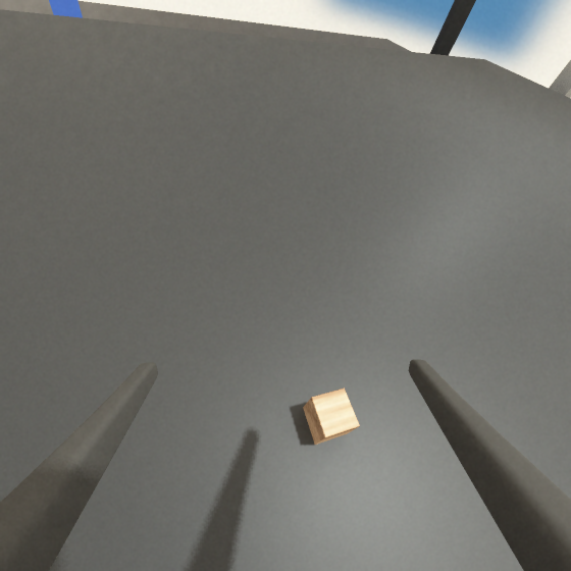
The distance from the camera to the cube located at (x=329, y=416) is 17.7cm.
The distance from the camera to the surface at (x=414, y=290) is 29.3cm.
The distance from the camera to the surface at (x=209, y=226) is 29.5cm.
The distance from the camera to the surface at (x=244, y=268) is 26.9cm.
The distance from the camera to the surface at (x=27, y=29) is 52.7cm.
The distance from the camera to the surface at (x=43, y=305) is 21.2cm.
